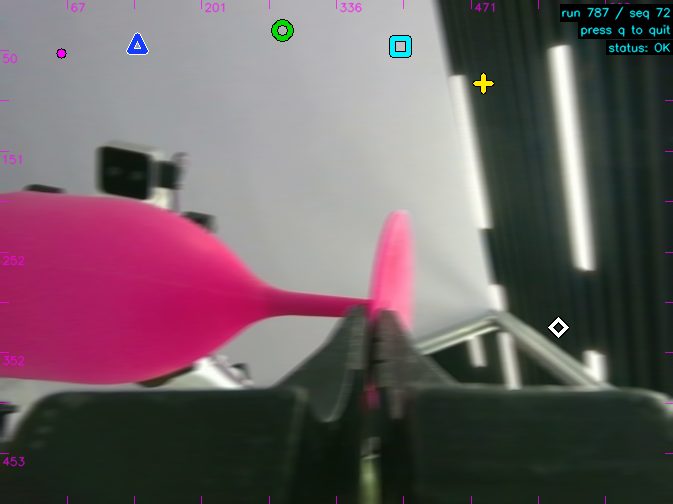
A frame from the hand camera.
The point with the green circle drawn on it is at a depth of 78.3 cm.
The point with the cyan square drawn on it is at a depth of 82.0 cm.
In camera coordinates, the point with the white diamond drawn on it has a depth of 281.3 cm.
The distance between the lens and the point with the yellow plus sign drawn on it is 286.9 cm.
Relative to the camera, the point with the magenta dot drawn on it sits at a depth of 74.2 cm.
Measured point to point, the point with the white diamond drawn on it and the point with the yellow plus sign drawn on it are 165.6 cm apart.
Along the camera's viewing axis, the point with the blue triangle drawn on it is 75.5 cm out.
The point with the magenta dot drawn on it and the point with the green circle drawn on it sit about 34.4 cm from each other.
